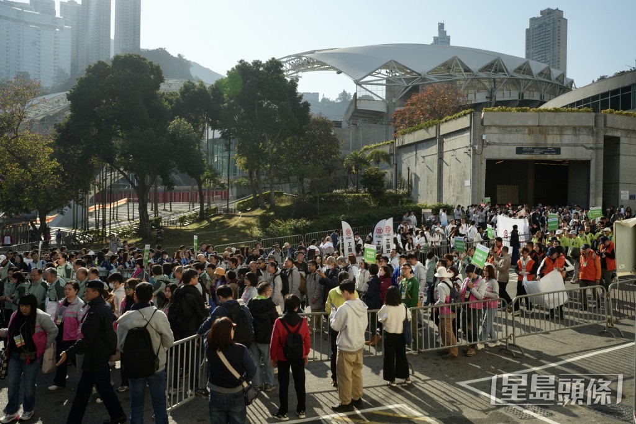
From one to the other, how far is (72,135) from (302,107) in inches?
695

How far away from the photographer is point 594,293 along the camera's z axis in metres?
11.8

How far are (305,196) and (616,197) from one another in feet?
73.9

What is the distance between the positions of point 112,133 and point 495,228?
26.2 meters

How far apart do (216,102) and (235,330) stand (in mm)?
40555

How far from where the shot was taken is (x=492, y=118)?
28.5 m

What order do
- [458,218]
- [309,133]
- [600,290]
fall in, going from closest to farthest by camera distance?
[600,290]
[458,218]
[309,133]

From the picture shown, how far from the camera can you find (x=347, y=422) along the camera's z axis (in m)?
6.60

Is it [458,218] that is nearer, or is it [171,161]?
[458,218]

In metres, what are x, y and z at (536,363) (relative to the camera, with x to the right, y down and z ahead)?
(3.68, 2.54, 8.79)

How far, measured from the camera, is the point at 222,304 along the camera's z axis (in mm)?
6711

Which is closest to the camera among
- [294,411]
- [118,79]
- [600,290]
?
[294,411]

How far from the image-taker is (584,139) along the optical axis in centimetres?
2856

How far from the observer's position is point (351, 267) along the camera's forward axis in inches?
471

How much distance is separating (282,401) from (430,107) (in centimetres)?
4239

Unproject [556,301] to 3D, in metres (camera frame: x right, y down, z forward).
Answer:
(4.79, 1.80, 10.52)

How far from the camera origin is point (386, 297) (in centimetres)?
755

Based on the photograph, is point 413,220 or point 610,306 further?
point 413,220

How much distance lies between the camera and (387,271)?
9984 millimetres

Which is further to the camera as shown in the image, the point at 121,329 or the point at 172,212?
the point at 172,212

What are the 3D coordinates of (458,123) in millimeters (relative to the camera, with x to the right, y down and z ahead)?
(8095, -5111, 30125)

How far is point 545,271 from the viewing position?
11664 millimetres

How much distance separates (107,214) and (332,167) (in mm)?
29256
